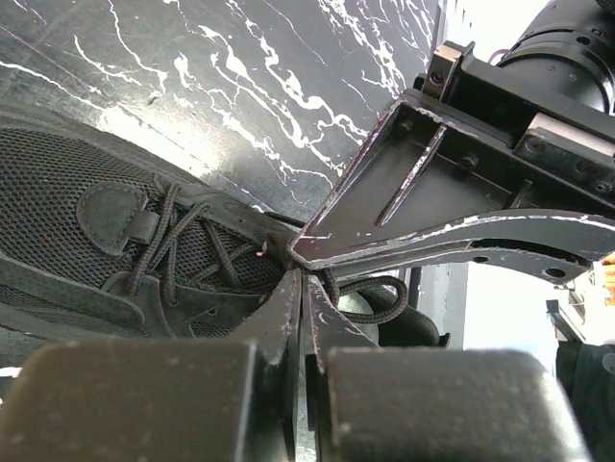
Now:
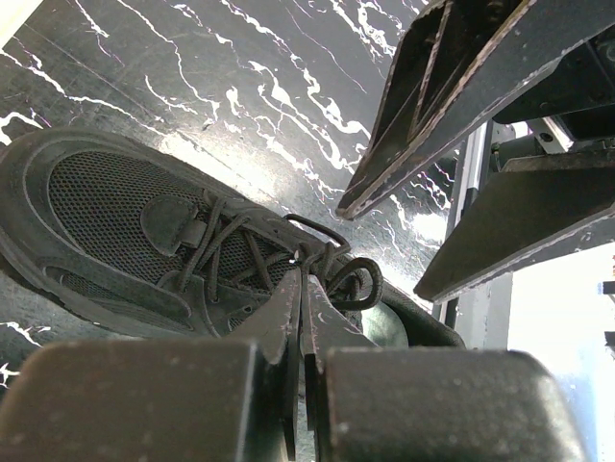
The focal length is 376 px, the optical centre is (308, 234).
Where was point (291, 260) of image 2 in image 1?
[259, 252]
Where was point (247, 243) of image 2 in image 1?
[208, 236]
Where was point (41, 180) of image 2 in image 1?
out of view
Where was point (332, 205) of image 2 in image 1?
[294, 187]
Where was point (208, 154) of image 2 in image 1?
[156, 132]
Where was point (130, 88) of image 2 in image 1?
[55, 51]
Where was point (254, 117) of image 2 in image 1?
[207, 90]
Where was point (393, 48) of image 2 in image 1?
[353, 19]
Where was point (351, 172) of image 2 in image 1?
[313, 151]
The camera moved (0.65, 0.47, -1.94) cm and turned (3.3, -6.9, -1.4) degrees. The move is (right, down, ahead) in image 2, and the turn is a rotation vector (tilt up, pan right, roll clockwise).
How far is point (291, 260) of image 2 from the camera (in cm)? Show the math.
In image 1: (259, 252)
Lens distortion: small
Without the rotation = (259, 252) rotated by (-3.3, 6.9, 1.4) degrees = (304, 273)
Parallax in x = 304 - 291 = 13 px
Pixels from centre = 304 - 308 = -4 px
Depth = (focal length · move right - pixels from centre · move ahead) / parallax = (376 · 0.65 - (-4) · (-1.94)) / 13 = (244.4 - 7.76) / 13 = 236.64 / 13 = 18.2 cm
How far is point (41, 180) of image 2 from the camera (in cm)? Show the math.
In image 1: out of view, so can't triangulate
Depth by eye ≈ 15.3 cm
